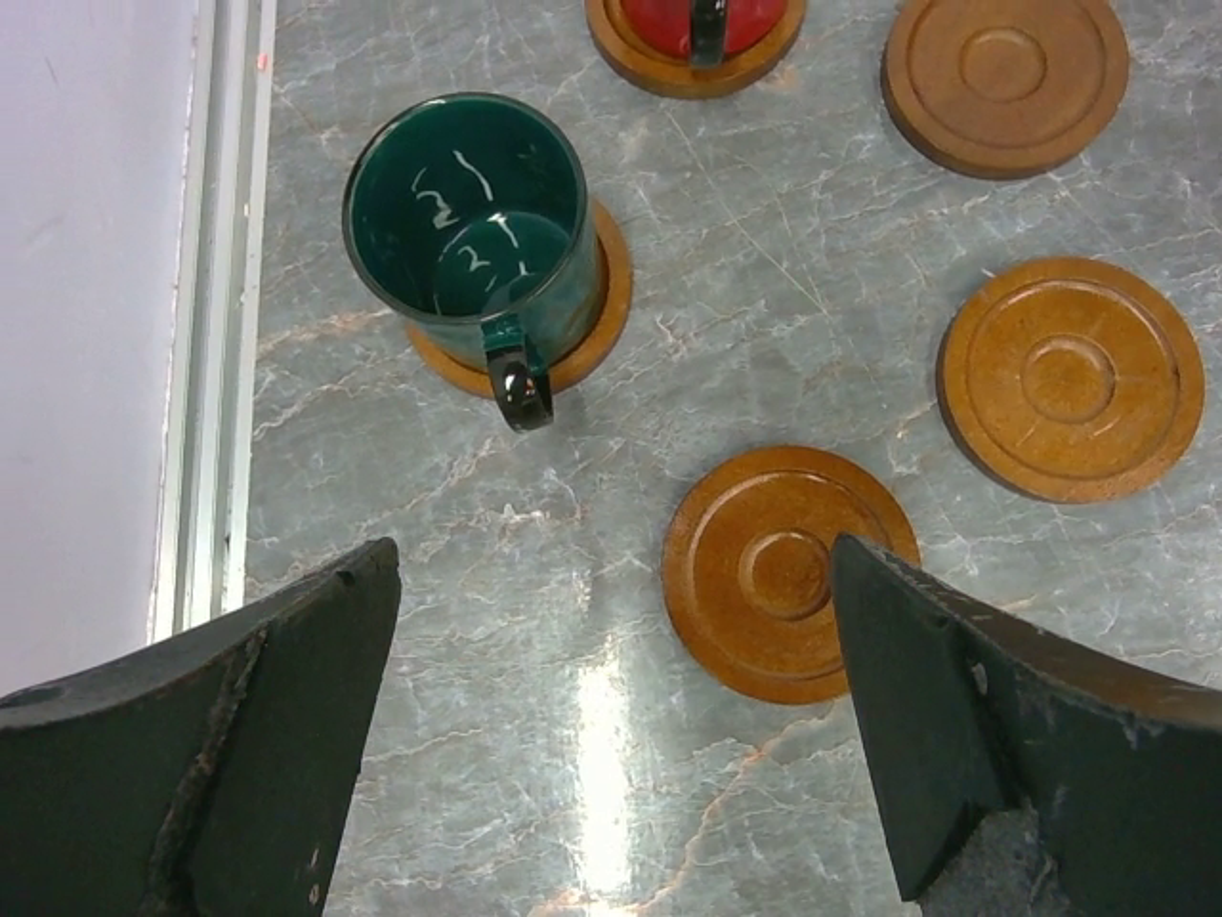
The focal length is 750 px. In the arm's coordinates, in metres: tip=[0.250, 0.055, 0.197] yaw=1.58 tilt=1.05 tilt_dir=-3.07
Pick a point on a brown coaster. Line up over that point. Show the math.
Brown coaster: pixel (753, 533)
Spot straight below the gripper: (657, 583)
Gap right in the picture ≈ 0.042 m
Gap up in the picture ≈ 0.021 m
Picture right, in the arm's axes = (cos(yaw), sin(yaw)) = (cos(1.58), sin(1.58)) = (-0.009, 1.000)
Picture up, in the arm's axes = (-sin(yaw), cos(yaw)) = (-1.000, -0.009)
Move = gap right × picture right + gap up × picture up = 0.042 × (-0.009, 1.000) + 0.021 × (-1.000, -0.009) = (-0.021, 0.042) m
New position = tip + move = (0.250, 0.055) + (-0.021, 0.042) = (0.229, 0.097) m
Length of the move = √((-0.021)² + 0.042²) = 0.047 m
Lined up before the move (within 0.02 m)? 0.047 ≥ 0.02, so no
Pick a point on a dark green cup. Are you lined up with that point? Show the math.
Dark green cup: pixel (468, 214)
Spot straight below the gripper: (657, 583)
Gap right in the picture ≈ -0.082 m
Gap up in the picture ≈ 0.162 m
Picture right, in the arm's axes = (cos(yaw), sin(yaw)) = (cos(1.58), sin(1.58)) = (-0.009, 1.000)
Picture up, in the arm's axes = (-sin(yaw), cos(yaw)) = (-1.000, -0.009)
Move = gap right × picture right + gap up × picture up = -0.082 × (-0.009, 1.000) + 0.162 × (-1.000, -0.009) = (-0.161, -0.083) m
New position = tip + move = (0.250, 0.055) + (-0.161, -0.083) = (0.089, -0.028) m
Length of the move = √((-0.161)² + (-0.083)²) = 0.181 m
Lined up (within 0.02 m)? 0.181 ≥ 0.02, so no
